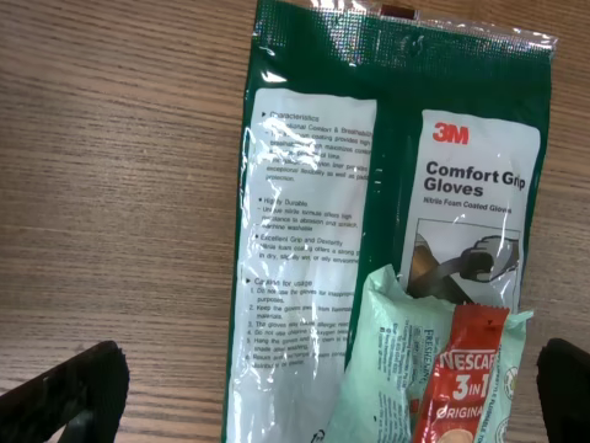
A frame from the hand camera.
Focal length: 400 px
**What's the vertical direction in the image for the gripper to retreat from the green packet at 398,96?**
down

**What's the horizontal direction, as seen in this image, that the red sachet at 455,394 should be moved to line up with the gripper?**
left

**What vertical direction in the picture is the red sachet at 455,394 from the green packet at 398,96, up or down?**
down

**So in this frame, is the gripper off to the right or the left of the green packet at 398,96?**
left

